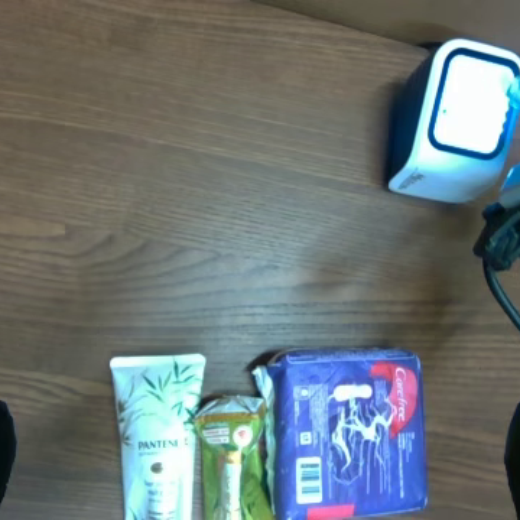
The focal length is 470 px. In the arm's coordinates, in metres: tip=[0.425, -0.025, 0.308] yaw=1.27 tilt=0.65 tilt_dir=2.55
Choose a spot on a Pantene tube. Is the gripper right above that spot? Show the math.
Pantene tube: at (158, 380)
Spot straight below the gripper: (173, 358)
Offset right in the picture ≈ -0.012 m
Offset up in the picture ≈ -0.017 m
Picture right, in the arm's axes = (cos(yaw), sin(yaw)) = (cos(1.27), sin(1.27)) = (0.296, 0.955)
Picture up, in the arm's axes = (-sin(yaw), cos(yaw)) = (-0.955, 0.296)
Move = offset right × picture right + offset up × picture up = -0.012 × (0.296, 0.955) + (-0.017) × (-0.955, 0.296) = (0.013, -0.016) m
Goal = tip + move = (0.425, -0.025) + (0.013, -0.016) = (0.438, -0.041) m
Distance to move = √(0.013² + (-0.016)²) = 0.021 m
Lined up (within 0.02 m)? 0.021 ≥ 0.02, so no
